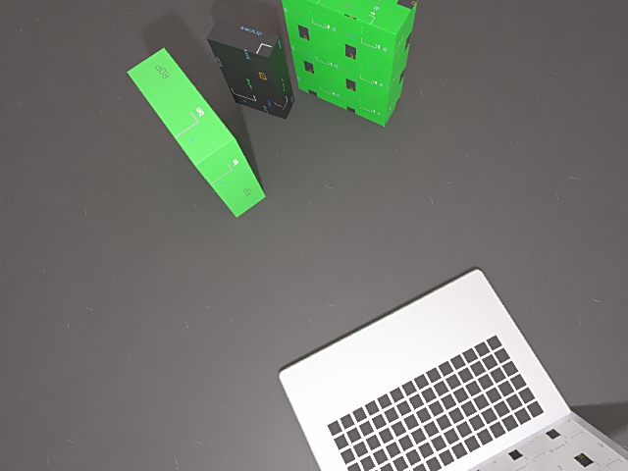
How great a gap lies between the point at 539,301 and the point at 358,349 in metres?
0.267

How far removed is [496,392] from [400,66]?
0.467 meters

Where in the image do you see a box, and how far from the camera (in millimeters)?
(253, 67), 624 millimeters

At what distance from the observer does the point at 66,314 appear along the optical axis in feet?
2.211

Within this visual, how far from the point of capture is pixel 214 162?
0.530 metres

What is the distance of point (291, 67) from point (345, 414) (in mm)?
574

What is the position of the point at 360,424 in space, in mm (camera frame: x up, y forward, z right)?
(-254, 582, 63)

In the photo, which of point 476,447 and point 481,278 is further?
point 481,278

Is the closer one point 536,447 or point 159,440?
point 536,447

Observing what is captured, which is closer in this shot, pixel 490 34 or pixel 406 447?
pixel 406 447

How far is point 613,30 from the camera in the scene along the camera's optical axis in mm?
730

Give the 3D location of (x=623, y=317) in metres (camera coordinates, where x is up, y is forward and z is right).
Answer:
(-0.114, 0.603, 0.431)

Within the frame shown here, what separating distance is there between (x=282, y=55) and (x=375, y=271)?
34.3cm

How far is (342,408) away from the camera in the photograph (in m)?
0.590

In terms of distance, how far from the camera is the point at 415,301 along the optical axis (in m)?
0.622

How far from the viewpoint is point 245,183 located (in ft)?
2.047

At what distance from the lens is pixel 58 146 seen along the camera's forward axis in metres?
0.761

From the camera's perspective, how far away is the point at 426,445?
22.35 inches
